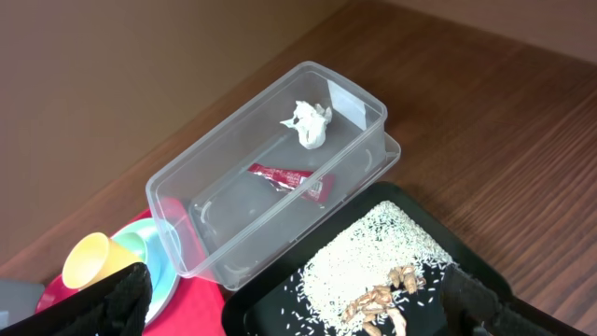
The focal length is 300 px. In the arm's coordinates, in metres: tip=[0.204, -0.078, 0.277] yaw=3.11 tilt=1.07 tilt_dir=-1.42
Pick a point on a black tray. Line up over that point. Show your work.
Black tray: at (270, 313)
Going straight down, the gripper lands: below the picture
Offset right in the picture ≈ -0.129 m
Offset up in the picture ≈ 0.042 m
Picture right, in the arm's axes = (cos(yaw), sin(yaw)) = (cos(3.11), sin(3.11)) = (-1.000, 0.032)
Picture up, in the arm's axes = (-sin(yaw), cos(yaw)) = (-0.032, -1.000)
Move = offset right * picture right + offset up * picture up = -0.129 * (-1.000, 0.032) + 0.042 * (-0.032, -1.000) = (0.128, -0.046) m
Goal = tip + move = (0.204, -0.078) + (0.128, -0.046) = (0.332, -0.124) m
Length of the move = sqrt(0.128^2 + (-0.046)^2) = 0.136 m
Lined up already (within 0.02 m)? 0.136 >= 0.02, so no
